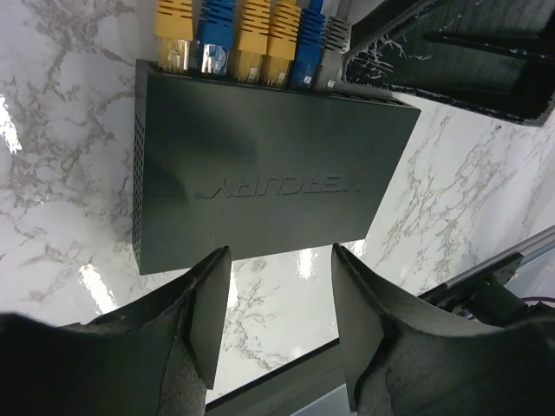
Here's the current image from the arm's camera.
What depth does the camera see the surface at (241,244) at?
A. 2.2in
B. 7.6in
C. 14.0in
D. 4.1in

B. 7.6in

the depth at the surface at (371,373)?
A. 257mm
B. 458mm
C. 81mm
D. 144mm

C. 81mm

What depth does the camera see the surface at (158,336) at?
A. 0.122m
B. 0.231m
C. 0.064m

C. 0.064m

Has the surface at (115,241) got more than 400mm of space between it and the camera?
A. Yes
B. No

B. No

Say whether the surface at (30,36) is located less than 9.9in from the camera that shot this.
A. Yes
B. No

A. Yes

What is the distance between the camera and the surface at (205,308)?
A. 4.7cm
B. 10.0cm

B. 10.0cm

